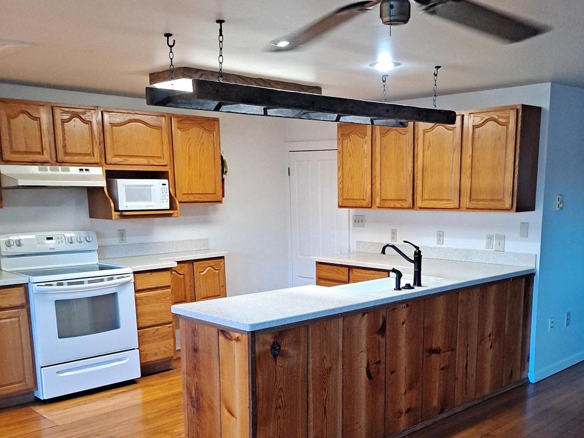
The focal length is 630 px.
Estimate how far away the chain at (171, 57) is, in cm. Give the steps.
Edges: (167, 32), (174, 79)
Actual size ~ 23.7 cm
Size in the image = sqrt((174 - 167)**2 + (79 - 32)**2) = 48 px
Depth = focal length * actual size / size in the image = 630 * 23.7 / 48 = 311.1 cm
